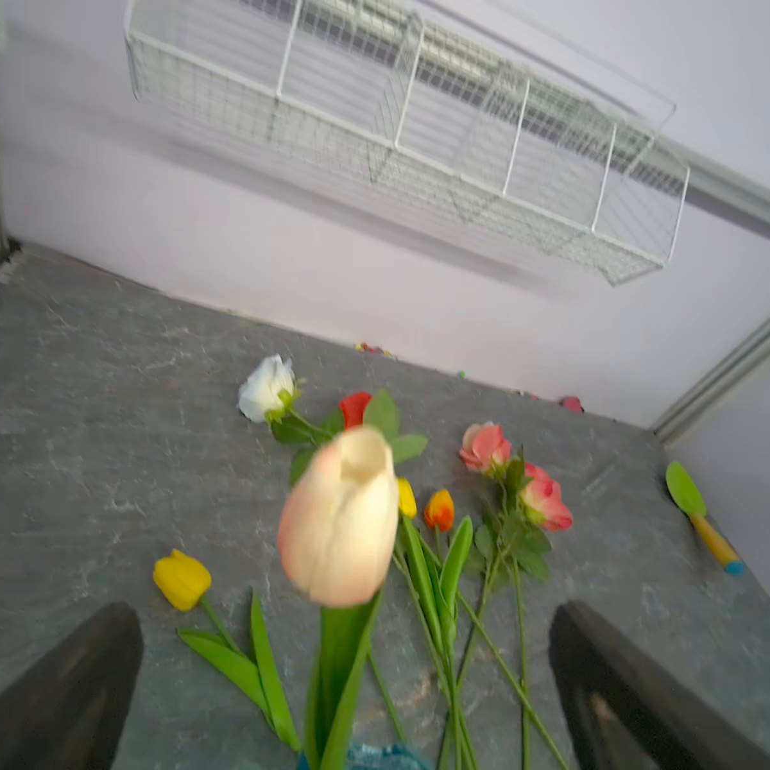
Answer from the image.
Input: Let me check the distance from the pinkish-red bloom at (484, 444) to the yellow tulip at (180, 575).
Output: 398 millimeters.
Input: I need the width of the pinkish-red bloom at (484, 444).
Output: 60 millimeters.
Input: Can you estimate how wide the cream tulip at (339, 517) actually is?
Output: 29 millimeters.
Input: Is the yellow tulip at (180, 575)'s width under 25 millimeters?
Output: No.
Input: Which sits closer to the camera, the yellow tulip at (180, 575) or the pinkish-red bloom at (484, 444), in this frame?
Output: The yellow tulip.
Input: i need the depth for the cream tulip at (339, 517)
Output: 105 millimeters.
